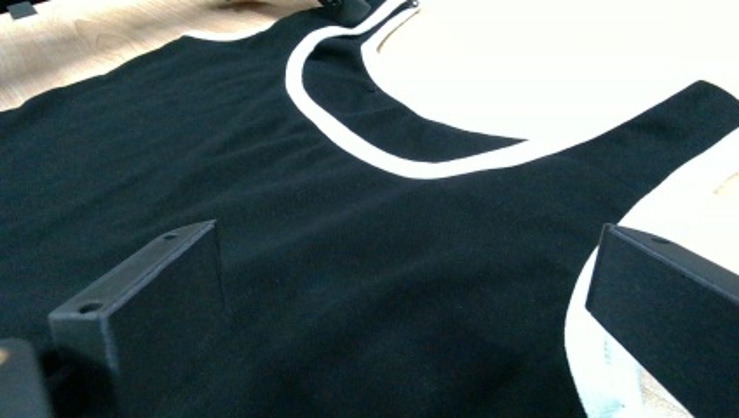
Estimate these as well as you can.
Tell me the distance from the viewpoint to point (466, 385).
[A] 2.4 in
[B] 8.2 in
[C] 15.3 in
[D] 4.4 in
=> [D]
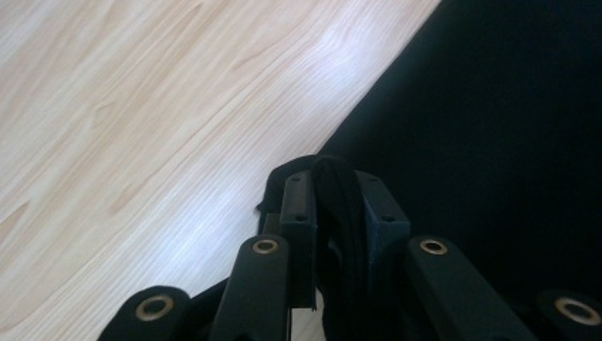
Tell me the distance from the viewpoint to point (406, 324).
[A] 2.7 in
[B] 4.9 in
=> [A]
